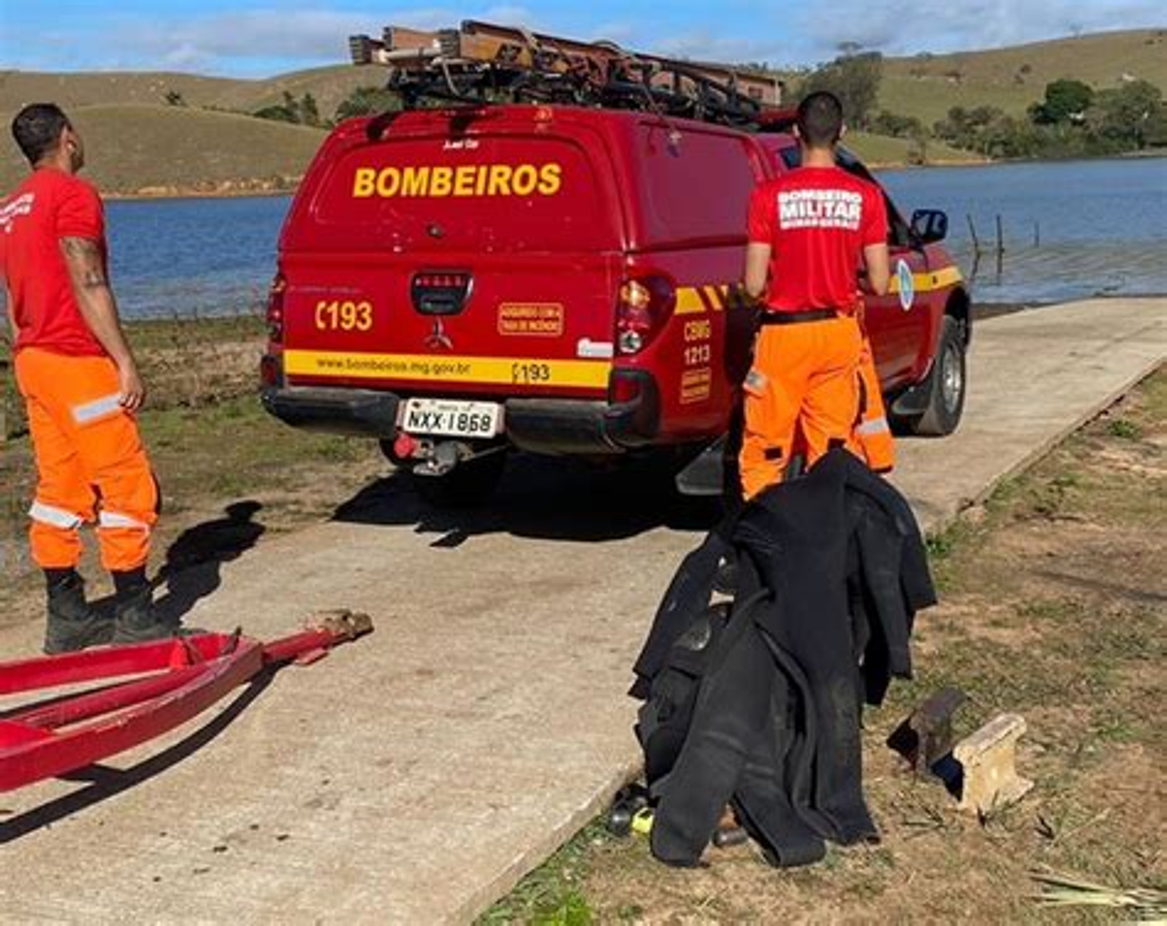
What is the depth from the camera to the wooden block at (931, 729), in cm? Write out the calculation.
Edge pixels: (964, 693), (904, 760)
Actual span across the line of sight ≈ 26.6 cm
Span in pixels = √((964 - 904)² + (760 - 693)²) = 90 px
Focal length ≈ 1490 px
Depth = focal length × actual span / span in pixels = 1490 × 26.6 / 90 = 440.4 cm
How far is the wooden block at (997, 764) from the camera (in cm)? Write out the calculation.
Edge pixels: (993, 717), (993, 813)
Actual span across the line of sight ≈ 26.6 cm
Span in pixels = 813 - 717 = 96 px
Depth = focal length × actual span / span in pixels = 1490 × 26.6 / 96 = 412.9 cm
